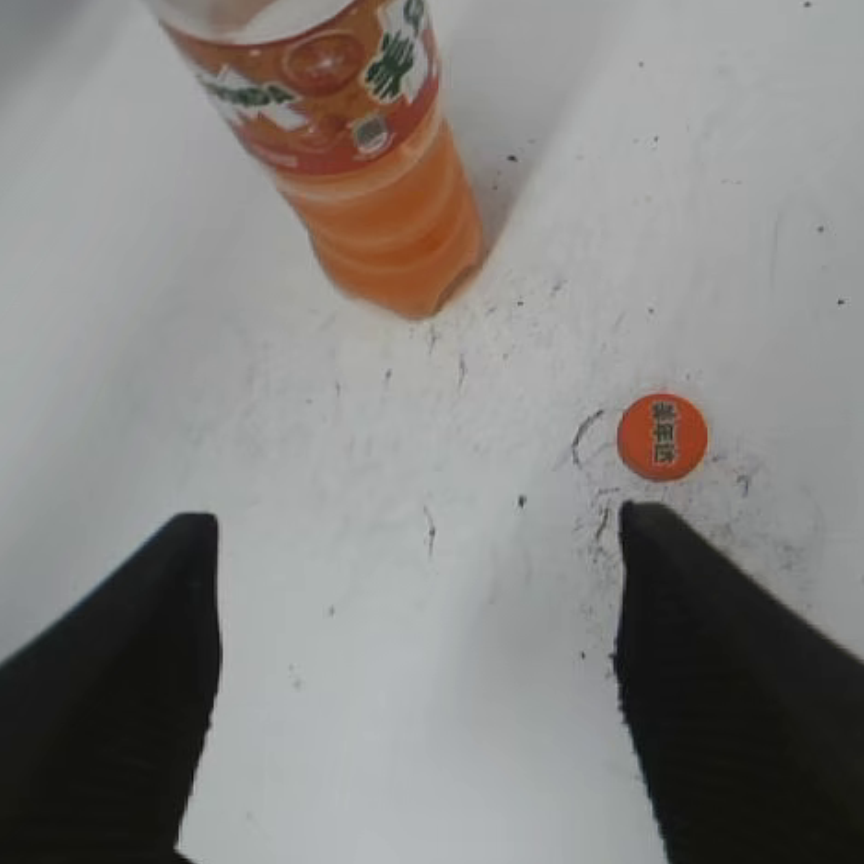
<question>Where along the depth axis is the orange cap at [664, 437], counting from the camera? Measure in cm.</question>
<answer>30.5cm</answer>
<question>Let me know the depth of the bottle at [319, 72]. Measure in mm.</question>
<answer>197mm</answer>
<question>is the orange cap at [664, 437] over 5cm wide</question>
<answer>no</answer>
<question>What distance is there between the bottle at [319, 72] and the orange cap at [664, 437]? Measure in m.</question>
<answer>0.172m</answer>
